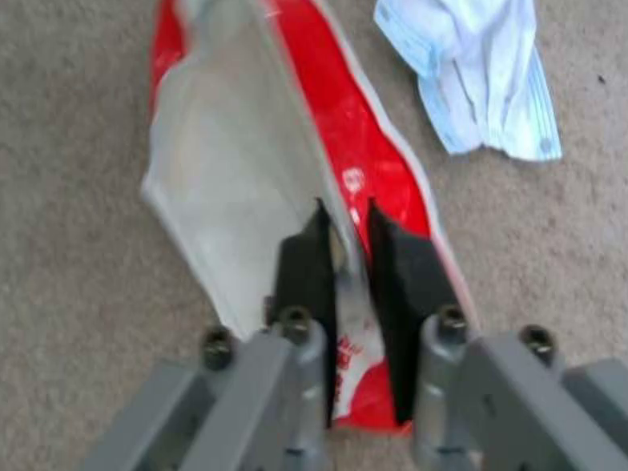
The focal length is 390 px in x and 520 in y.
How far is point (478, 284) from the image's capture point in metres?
0.195

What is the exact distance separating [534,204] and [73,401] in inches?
9.15

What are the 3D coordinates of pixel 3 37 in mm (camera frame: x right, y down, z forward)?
(-111, -53, 139)

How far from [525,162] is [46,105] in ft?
0.783

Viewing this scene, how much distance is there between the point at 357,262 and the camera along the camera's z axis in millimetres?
123

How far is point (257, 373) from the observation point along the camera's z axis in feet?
0.232

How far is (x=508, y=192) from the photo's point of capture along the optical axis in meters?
0.218

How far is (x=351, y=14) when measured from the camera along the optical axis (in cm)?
20.4

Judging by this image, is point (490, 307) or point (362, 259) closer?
point (362, 259)

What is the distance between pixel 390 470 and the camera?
16.1 centimetres

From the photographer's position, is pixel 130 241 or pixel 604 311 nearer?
pixel 130 241

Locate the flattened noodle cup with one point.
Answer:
[283,146]

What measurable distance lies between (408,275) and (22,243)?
0.403ft

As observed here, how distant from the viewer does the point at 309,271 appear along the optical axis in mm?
101

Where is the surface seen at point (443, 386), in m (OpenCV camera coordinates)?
(0.028, 0.025, 0.084)

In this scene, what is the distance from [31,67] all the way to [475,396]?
16.4 cm

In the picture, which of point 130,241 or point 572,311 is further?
point 572,311

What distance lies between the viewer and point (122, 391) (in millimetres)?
128
